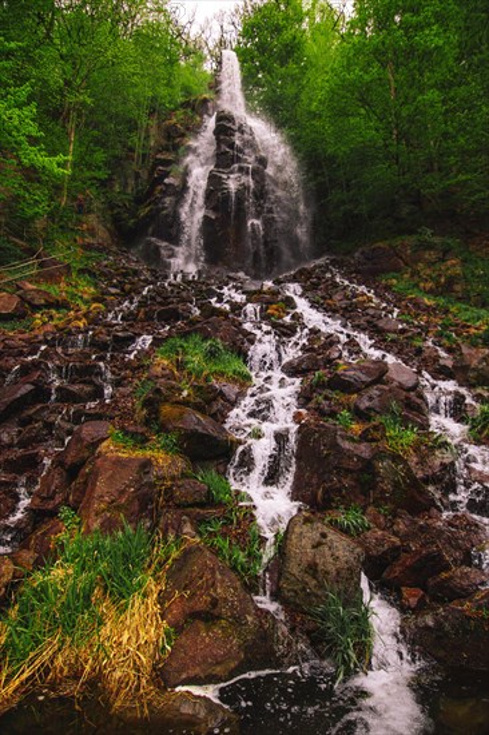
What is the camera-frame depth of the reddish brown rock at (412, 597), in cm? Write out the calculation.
Edge pixels: (400, 599), (425, 599)
Real size across the view ≈ 28.8 cm
Apparent size = 425 − 400 = 25 px
Focal length ≈ 400 px
Distance from the camera = focal length × real size ÷ apparent size = 400 × 28.8 ÷ 25 = 460.8 cm
